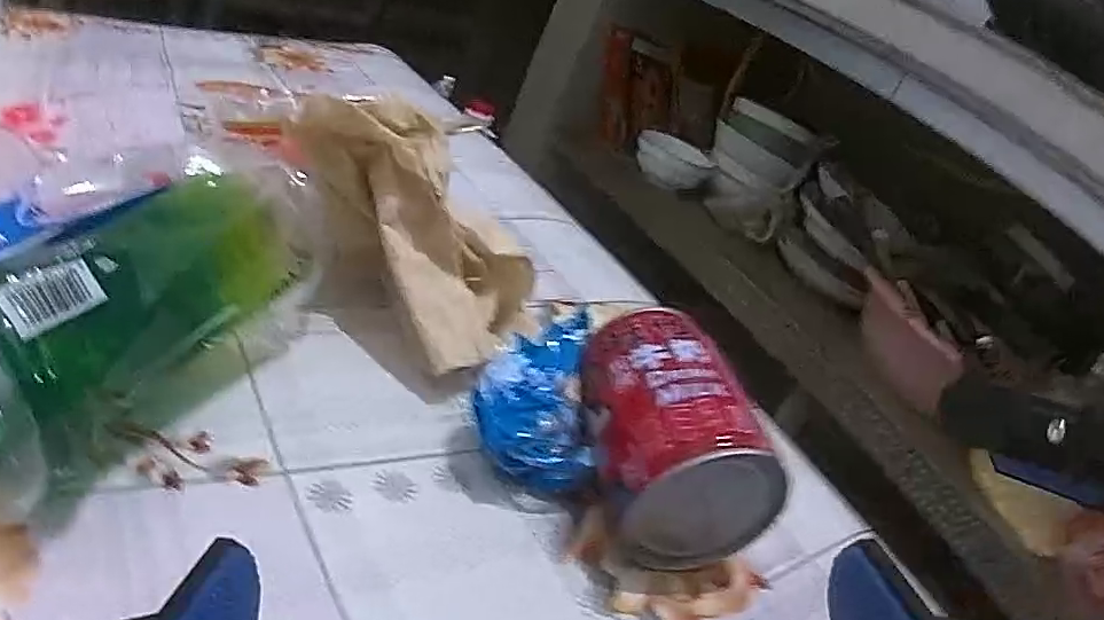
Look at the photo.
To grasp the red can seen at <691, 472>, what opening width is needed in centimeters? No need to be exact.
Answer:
6
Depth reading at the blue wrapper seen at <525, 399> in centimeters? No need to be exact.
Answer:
26
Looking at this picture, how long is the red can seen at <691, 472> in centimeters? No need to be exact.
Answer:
10
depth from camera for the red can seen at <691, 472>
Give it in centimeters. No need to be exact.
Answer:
23
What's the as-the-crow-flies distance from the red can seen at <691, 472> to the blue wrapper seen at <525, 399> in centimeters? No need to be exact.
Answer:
7
